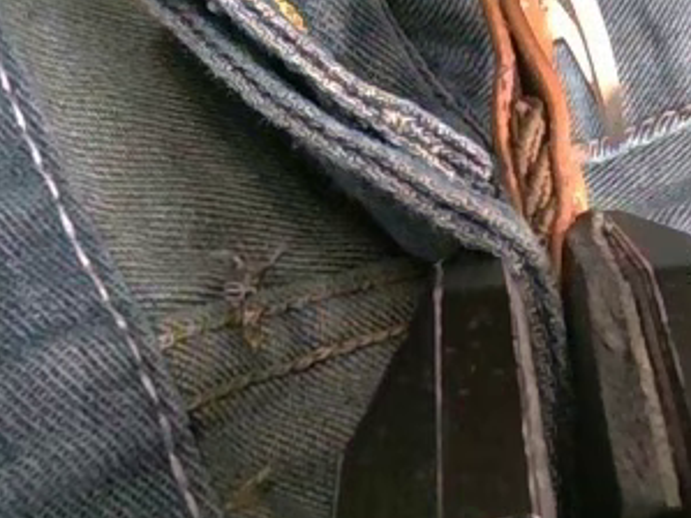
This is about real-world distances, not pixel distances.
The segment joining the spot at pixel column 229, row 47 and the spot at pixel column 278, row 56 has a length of 5 millimetres.
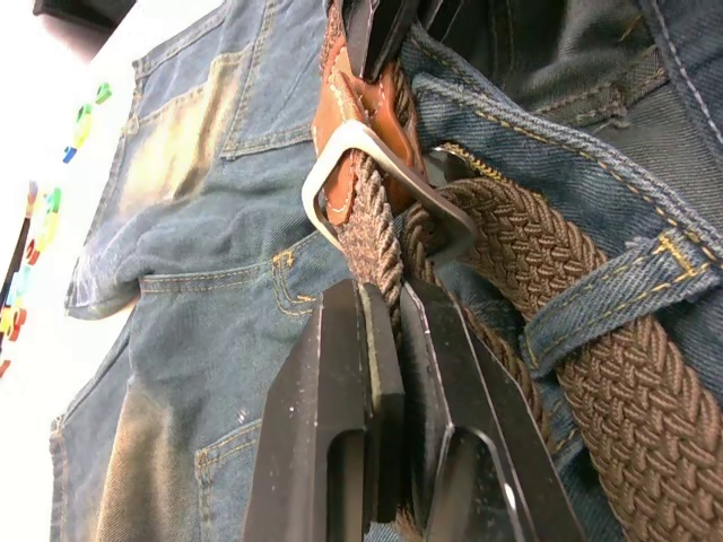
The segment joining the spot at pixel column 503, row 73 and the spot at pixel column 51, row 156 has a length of 657 millimetres.
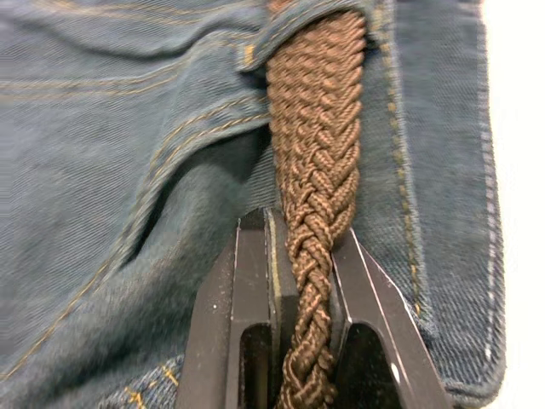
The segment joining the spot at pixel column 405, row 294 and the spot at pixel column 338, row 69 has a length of 59 millimetres.
